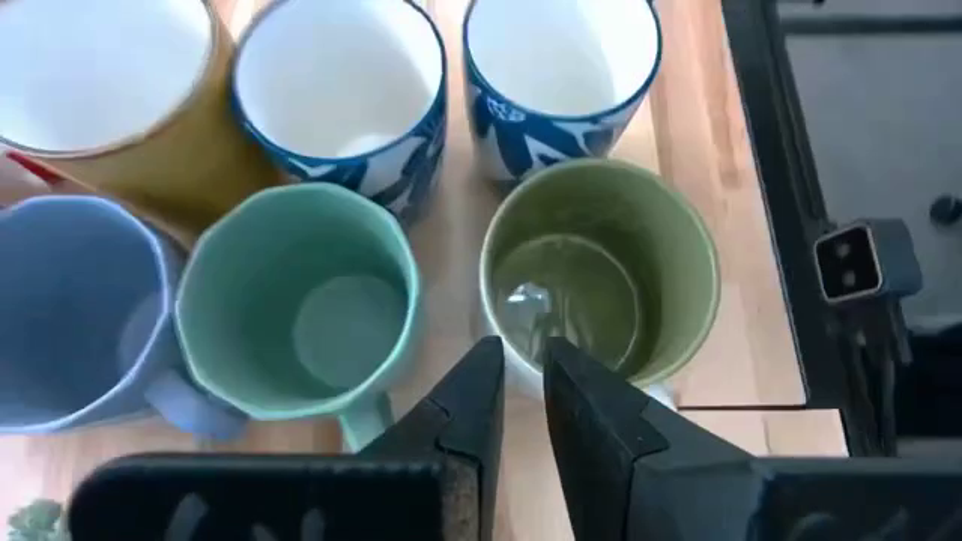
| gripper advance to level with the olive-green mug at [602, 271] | 16.6 cm |
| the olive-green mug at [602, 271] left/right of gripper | right |
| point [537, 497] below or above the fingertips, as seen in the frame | below |
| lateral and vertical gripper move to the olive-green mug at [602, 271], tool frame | right by 5.6 cm and down by 3.8 cm |
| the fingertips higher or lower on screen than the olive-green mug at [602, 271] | lower |
